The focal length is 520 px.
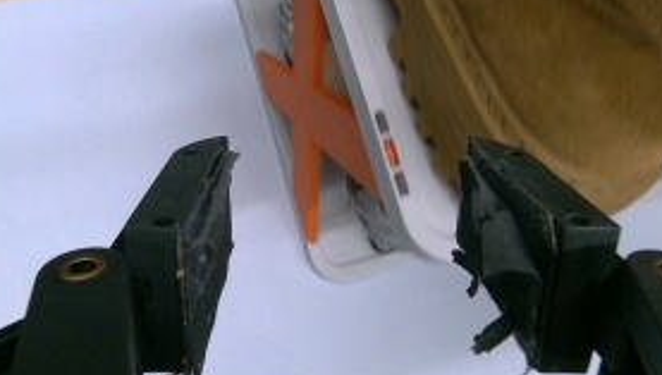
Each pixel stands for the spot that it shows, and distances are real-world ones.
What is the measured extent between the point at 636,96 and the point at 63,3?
1.229 feet

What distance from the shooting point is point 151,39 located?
37.5 centimetres

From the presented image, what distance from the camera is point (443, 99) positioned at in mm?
195

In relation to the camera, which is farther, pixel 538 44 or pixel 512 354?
pixel 512 354

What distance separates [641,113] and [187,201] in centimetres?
13.1

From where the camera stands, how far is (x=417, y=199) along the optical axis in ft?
0.682

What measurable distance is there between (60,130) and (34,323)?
0.327 meters

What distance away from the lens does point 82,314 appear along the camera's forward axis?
6.1 centimetres

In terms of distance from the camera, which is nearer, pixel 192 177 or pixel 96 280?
pixel 96 280

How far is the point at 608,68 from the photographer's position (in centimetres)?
14.3

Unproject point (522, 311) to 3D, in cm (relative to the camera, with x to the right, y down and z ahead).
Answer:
(2.9, 1.9, 8.2)

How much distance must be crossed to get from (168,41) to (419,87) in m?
0.242

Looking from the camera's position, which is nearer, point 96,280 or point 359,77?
point 96,280

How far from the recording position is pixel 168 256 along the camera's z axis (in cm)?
7.3

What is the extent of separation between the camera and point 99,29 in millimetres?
367

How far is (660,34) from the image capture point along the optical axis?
0.126 metres

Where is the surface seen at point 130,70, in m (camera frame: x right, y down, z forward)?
(-0.146, -0.085, 0.365)

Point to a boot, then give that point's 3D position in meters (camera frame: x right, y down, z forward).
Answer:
(574, 10), at (0.066, -0.048, 0.141)
